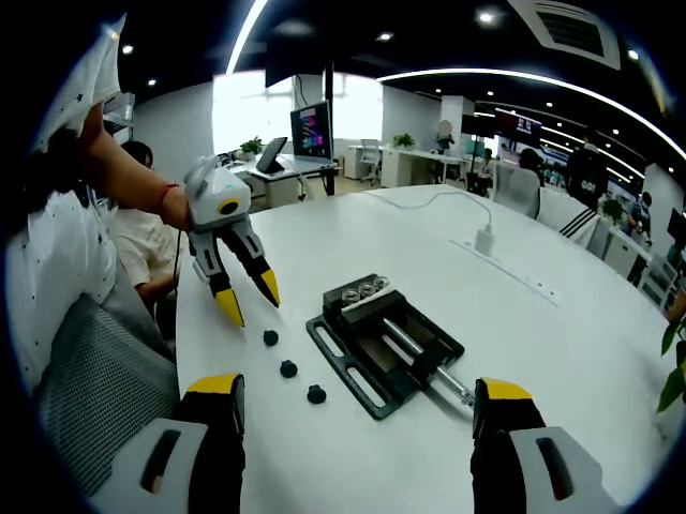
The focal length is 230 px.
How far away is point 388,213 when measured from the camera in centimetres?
63.2

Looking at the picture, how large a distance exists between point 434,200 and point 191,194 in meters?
0.773

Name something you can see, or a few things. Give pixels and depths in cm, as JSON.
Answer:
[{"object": "lit monitor", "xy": [313, 129], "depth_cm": 73.7}]

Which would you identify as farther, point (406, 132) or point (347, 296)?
point (406, 132)

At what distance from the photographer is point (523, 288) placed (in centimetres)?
35.0

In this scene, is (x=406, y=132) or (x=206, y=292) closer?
(x=206, y=292)

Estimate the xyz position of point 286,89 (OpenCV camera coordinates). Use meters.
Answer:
(-1.244, -3.418, 3.099)

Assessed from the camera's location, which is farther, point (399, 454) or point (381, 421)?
point (381, 421)

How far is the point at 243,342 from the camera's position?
25.2 centimetres

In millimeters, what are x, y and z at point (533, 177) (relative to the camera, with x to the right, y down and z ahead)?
(1409, -745, 1254)

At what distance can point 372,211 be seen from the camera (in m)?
0.642

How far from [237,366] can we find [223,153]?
3944 millimetres

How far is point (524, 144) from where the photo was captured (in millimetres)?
1640

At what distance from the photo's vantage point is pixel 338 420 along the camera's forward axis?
181 millimetres

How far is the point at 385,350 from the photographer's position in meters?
0.222

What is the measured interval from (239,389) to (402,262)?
359 millimetres

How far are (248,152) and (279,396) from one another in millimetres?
3088

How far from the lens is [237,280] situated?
0.358 meters
